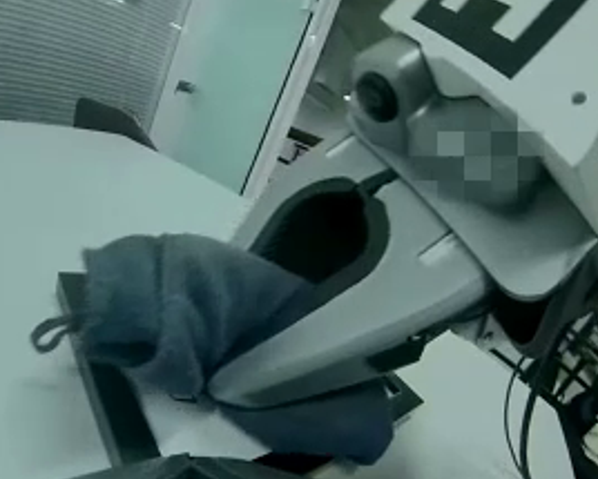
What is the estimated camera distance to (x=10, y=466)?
6.3 centimetres

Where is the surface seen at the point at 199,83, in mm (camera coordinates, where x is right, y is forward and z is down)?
(-672, 2394, -1185)

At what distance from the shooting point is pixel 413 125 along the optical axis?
0.377ft

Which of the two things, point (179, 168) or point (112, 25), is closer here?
point (179, 168)

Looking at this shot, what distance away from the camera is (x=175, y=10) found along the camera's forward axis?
1.263 meters

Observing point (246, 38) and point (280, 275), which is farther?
point (246, 38)

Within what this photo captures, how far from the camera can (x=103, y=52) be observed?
1.085 metres

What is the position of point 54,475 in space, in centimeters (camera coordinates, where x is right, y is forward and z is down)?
(-7.2, 7.0, 7.4)

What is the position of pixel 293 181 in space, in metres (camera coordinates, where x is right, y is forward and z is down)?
(-0.002, 0.152, -0.025)

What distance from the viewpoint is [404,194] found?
0.391ft

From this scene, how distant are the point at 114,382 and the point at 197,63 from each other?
2698mm

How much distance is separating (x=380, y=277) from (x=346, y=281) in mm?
11

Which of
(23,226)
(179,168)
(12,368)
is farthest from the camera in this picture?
(179,168)

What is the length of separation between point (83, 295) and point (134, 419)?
3.18 inches

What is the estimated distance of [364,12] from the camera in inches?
166.48

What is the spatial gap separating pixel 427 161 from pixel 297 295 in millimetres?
63

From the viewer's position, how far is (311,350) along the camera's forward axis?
0.103 metres

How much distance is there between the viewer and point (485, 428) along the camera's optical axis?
0.264 metres

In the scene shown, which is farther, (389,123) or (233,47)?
(233,47)

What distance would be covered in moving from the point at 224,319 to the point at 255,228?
0.052m

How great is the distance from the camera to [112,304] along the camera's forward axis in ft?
0.256

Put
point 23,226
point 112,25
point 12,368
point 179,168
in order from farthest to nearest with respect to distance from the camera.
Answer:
point 112,25, point 179,168, point 23,226, point 12,368

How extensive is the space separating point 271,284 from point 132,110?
1.495 metres
